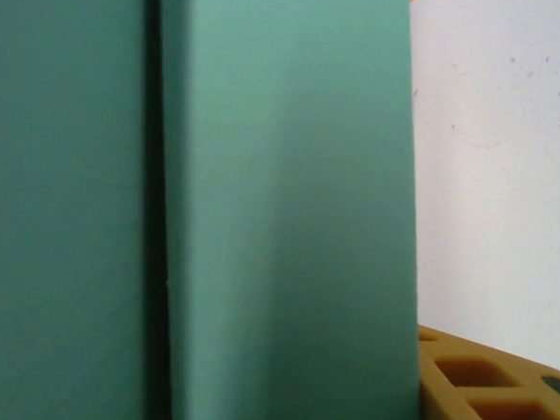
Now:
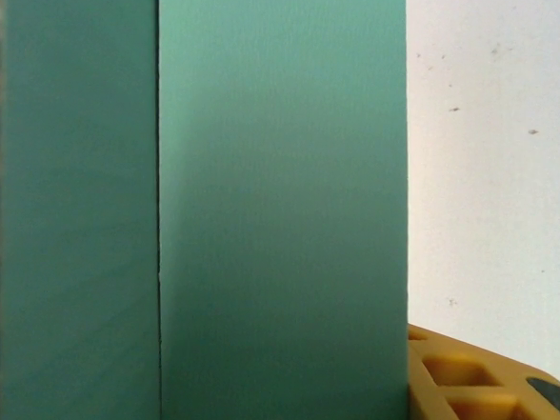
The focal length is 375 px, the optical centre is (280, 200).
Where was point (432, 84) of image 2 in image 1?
[535, 91]
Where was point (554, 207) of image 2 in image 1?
out of view
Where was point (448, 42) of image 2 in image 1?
[556, 37]
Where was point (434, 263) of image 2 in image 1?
[547, 322]
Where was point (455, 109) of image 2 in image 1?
out of view
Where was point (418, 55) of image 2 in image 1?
[514, 58]
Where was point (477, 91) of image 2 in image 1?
out of view
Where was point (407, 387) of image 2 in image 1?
on the gripper
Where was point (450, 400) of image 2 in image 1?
on the gripper
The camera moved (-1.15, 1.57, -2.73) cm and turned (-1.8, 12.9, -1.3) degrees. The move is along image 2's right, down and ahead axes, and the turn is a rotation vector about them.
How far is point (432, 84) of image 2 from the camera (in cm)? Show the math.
In image 1: (535, 91)
Lens distortion: small
Without the rotation = (535, 91) rotated by (1.8, -12.9, 1.3) degrees = (430, 96)
Shift in y = 96 − 84 = 12 px
Pixels from centre = 96 − 200 = -104 px
Depth = (focal length × move down − pixels from centre × move ahead) / shift = (375 × 1.57 − (-104) × (-2.73)) / 12 = (588.75 − 283.92) / 12 = 304.83 / 12 = 25.4 cm
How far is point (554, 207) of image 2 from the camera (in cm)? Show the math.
In image 1: out of view, so can't triangulate
Depth by eye ≈ 19.6 cm
